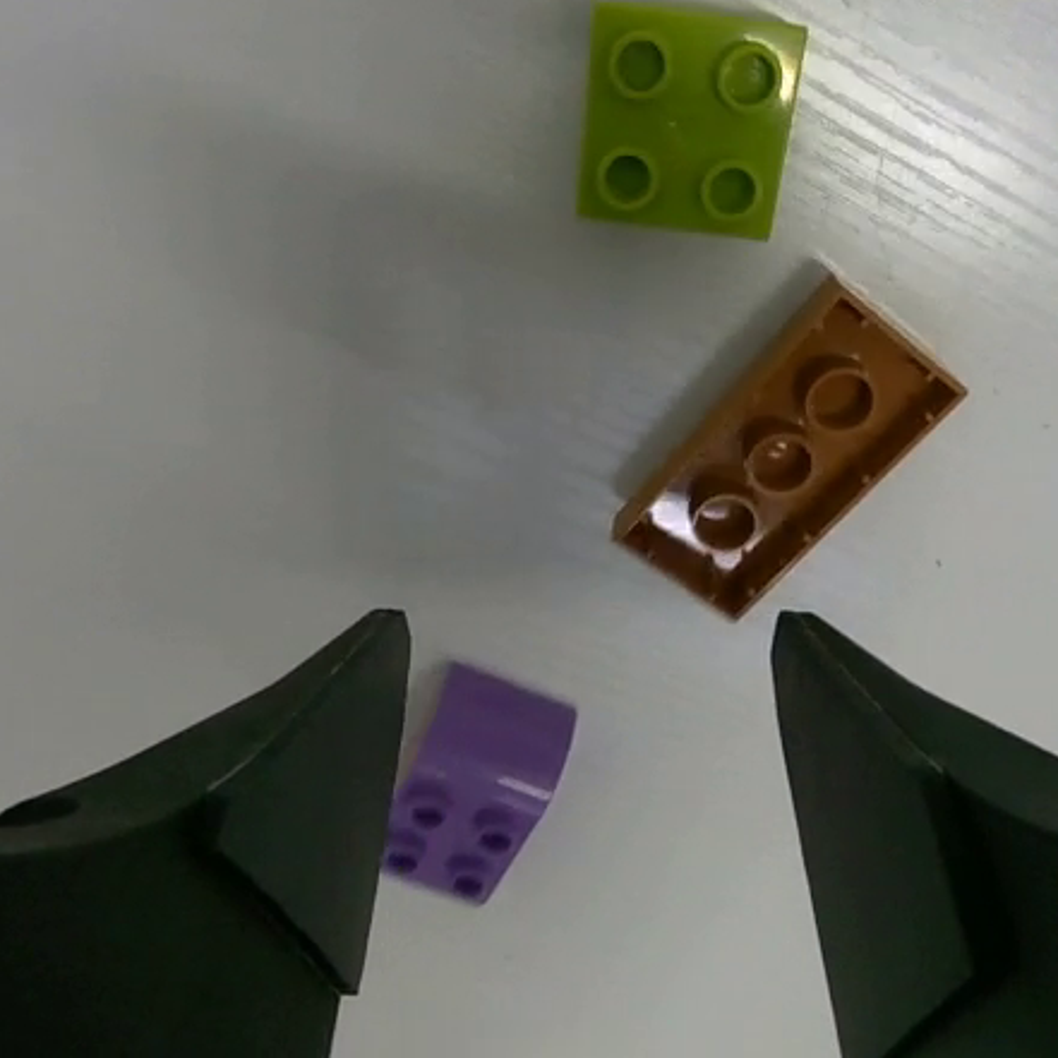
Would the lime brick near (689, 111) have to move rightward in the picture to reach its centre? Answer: No
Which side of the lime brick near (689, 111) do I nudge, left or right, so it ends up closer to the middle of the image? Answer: Right
